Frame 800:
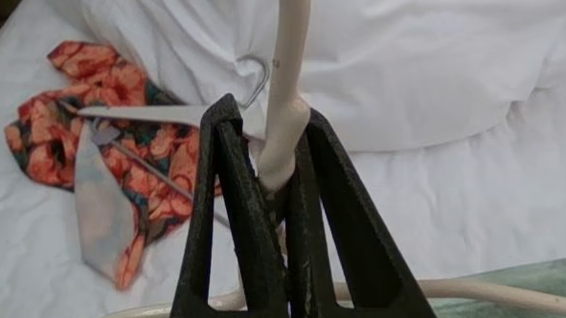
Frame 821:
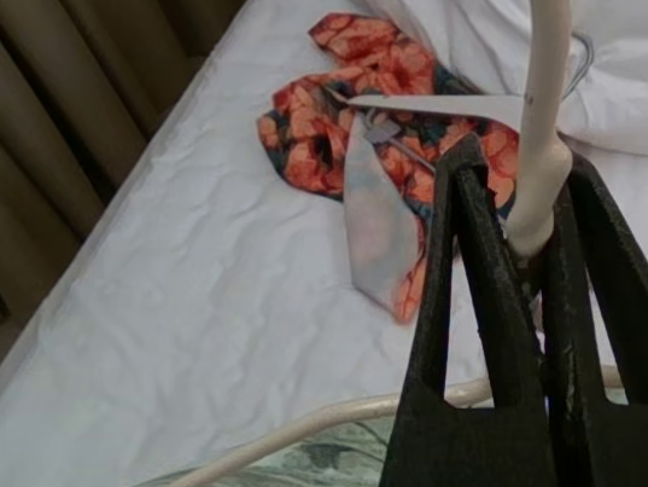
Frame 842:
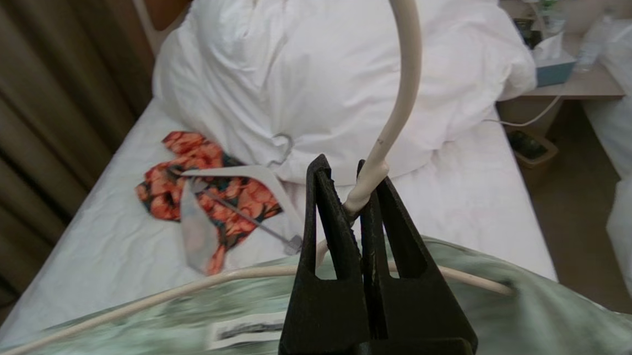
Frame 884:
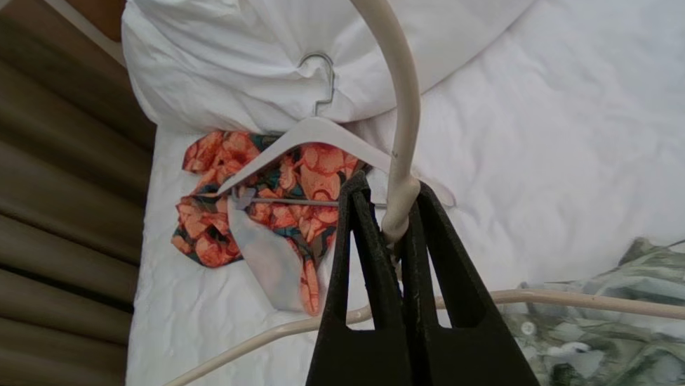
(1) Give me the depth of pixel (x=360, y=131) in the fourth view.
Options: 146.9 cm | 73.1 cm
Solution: 73.1 cm
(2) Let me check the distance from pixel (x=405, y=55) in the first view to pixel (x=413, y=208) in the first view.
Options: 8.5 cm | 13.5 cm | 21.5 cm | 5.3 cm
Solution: 21.5 cm
